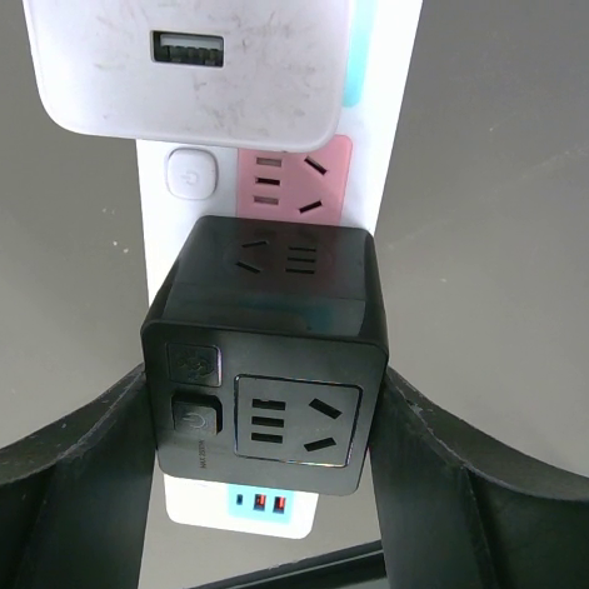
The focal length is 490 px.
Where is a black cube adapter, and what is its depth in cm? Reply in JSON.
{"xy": [266, 330], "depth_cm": 10.9}
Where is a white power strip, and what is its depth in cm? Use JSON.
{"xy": [385, 24], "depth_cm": 12.1}
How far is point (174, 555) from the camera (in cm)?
35.0
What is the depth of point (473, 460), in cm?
7.8
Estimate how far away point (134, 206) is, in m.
0.193
